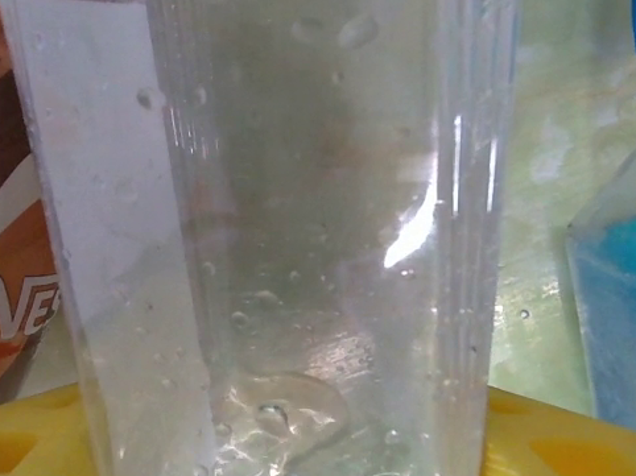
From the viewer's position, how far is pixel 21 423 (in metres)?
0.068

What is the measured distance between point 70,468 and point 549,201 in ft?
0.363

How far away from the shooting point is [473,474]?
0.224 feet

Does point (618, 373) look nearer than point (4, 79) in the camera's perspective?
No

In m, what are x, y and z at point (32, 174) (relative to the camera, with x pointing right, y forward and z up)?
(-0.049, 0.084, 0.011)

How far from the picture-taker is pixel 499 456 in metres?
0.066

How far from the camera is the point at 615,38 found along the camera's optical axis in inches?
4.60

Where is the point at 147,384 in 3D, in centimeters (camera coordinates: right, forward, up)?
(-2.3, 6.8, -1.9)

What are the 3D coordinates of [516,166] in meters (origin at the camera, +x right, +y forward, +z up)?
(0.046, 0.123, 0.017)

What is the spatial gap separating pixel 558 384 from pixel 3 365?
0.125m

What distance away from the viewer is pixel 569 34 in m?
0.116

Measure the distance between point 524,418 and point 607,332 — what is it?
63 millimetres

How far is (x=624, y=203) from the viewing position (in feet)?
0.395

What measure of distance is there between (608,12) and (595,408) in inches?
3.70

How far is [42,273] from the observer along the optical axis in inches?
3.55

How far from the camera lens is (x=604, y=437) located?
7.2 centimetres

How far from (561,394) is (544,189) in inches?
2.06

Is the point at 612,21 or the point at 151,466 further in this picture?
the point at 612,21

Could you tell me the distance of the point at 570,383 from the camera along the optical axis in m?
0.135

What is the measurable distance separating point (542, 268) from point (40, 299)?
110mm
